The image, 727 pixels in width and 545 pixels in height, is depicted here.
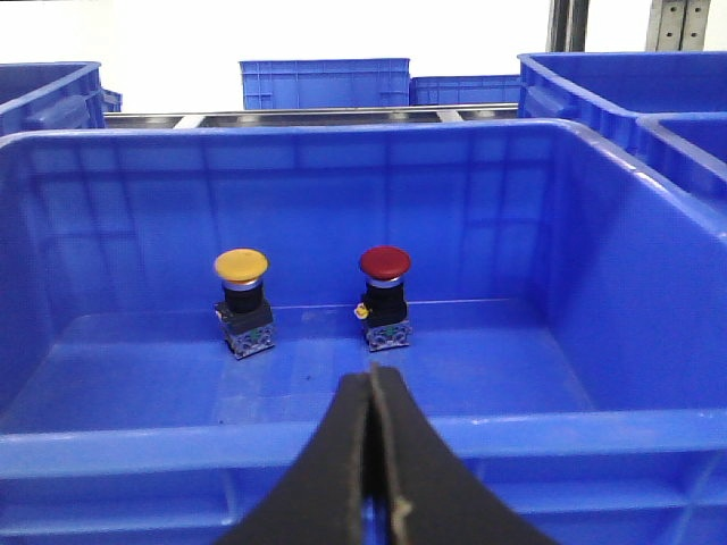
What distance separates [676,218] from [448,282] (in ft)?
0.663

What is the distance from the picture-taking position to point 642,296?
302 millimetres

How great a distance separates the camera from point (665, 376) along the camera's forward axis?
0.283 metres

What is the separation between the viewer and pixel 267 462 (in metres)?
0.140

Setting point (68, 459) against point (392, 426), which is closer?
point (392, 426)

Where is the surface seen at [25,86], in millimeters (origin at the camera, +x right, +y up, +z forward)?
(-384, 195, 629)

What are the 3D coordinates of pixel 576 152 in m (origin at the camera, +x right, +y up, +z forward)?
(0.140, 0.073, 0.377)

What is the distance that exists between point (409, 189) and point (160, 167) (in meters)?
0.181

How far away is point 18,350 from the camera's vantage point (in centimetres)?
38.3

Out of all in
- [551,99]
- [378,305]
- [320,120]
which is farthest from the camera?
[320,120]

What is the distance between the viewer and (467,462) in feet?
0.486

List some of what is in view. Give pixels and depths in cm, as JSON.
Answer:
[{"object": "blue box", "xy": [261, 443], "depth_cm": 14.4}, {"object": "yellow-capped button", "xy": [241, 267], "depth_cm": 38.1}, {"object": "dark red-capped button", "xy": [385, 265], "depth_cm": 38.3}]

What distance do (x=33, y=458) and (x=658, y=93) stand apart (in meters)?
0.699

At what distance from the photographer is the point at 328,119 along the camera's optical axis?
0.894 metres

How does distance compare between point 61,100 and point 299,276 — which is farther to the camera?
point 61,100

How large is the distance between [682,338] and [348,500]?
251mm

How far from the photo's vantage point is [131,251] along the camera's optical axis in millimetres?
432

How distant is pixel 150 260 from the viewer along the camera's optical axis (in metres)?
0.437
